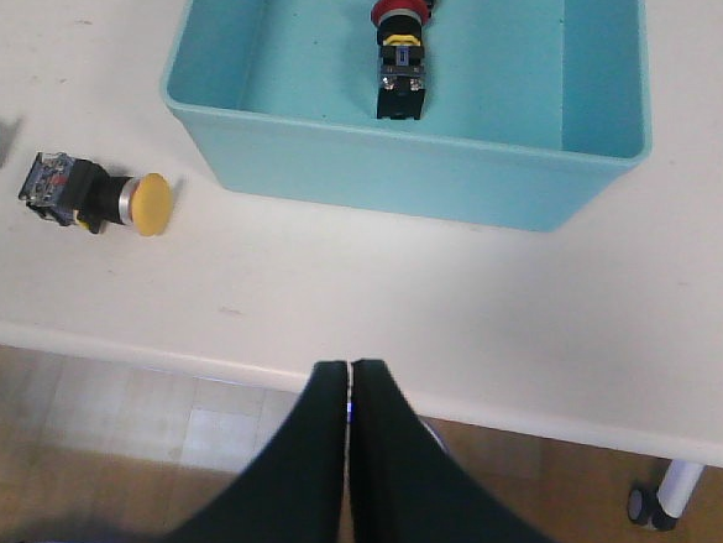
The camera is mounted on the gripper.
The nearer to the camera, of the surface at (119, 292) and the surface at (72, 534), is the surface at (119, 292).
The nearer to the camera, of the surface at (51, 233) and the surface at (148, 414), is the surface at (51, 233).
The nearer to the camera, of the surface at (608, 104) and the surface at (360, 487), is the surface at (360, 487).
The picture puts the surface at (4, 417) at a depth of 1.067 m.
Taking depth into account, the surface at (360, 487) and the surface at (51, 233) are 0.343 m apart.
The real-world distance between the surface at (119, 292) and the surface at (4, 417) is approximately 0.889 m.
